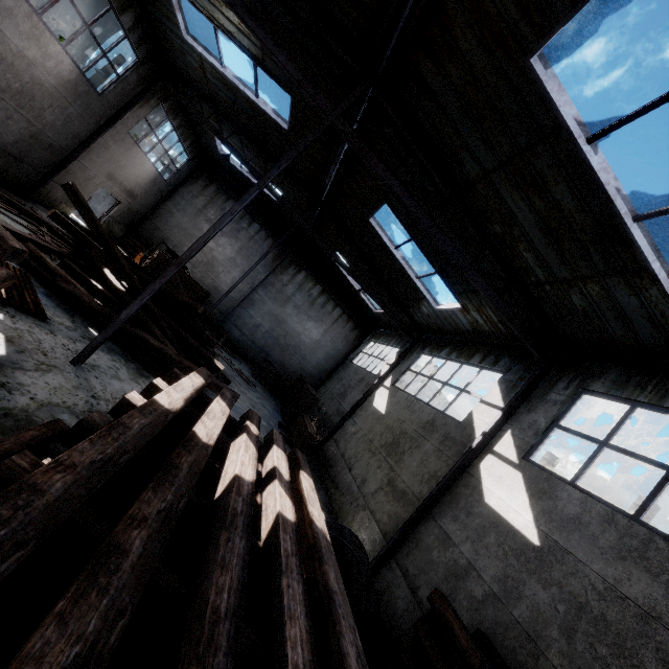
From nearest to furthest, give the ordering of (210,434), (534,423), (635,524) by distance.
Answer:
(210,434) < (635,524) < (534,423)

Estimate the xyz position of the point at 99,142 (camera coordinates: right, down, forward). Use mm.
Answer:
(-9816, -8024, 13992)

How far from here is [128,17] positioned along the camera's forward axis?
35.9ft

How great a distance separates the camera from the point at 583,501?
5.74m

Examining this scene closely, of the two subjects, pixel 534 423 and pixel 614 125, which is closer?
pixel 614 125

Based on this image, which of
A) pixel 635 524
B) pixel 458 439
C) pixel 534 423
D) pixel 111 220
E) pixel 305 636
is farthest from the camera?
pixel 111 220

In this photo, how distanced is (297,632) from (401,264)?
12.3 m

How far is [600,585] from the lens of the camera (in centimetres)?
477

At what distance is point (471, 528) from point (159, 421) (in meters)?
6.84

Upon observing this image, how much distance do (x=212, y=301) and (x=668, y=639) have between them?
2266 centimetres

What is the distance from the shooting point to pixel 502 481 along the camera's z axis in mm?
7215

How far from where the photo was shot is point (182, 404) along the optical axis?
338 cm

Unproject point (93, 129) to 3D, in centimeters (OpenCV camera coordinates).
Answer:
(-953, -813, 1323)

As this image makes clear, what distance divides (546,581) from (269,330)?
1984cm

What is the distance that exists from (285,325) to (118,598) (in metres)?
22.1

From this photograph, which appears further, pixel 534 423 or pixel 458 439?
pixel 458 439

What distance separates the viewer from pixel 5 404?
177 inches

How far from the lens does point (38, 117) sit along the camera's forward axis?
11.2 meters

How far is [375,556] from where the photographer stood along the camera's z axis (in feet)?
26.2

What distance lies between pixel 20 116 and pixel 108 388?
10529mm

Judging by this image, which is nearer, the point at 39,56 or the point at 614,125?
the point at 614,125

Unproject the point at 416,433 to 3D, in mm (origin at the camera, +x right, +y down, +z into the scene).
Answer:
(2675, 3221, 10906)

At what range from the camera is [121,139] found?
1481 cm
